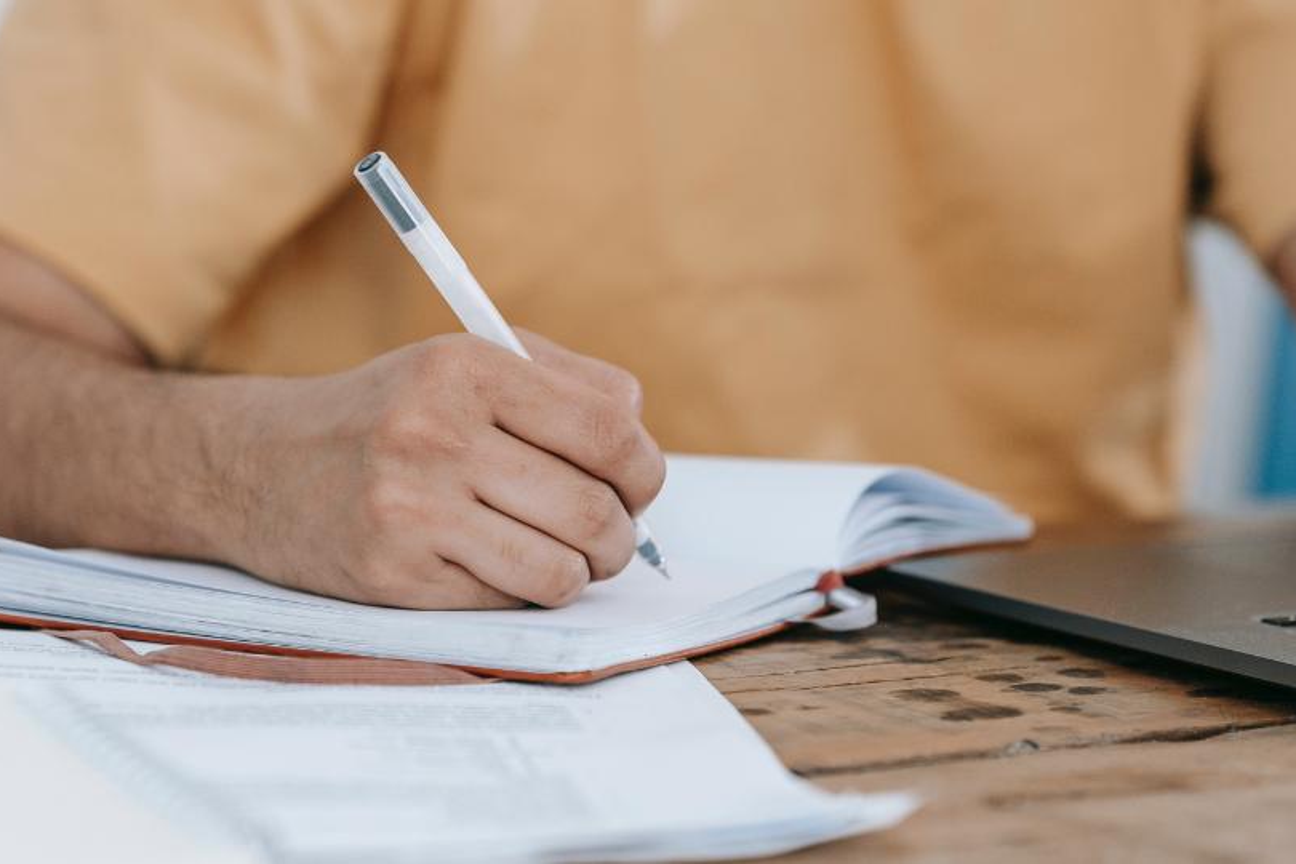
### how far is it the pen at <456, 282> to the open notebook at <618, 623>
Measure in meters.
My estimate is 0.104 m.

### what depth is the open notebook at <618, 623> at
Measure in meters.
It's 0.603 m away.

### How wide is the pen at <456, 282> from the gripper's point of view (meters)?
Approximately 0.009 m.

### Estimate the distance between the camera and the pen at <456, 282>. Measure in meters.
The pen at <456, 282> sits about 0.646 m away.

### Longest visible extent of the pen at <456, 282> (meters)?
I'd say 0.135 m.

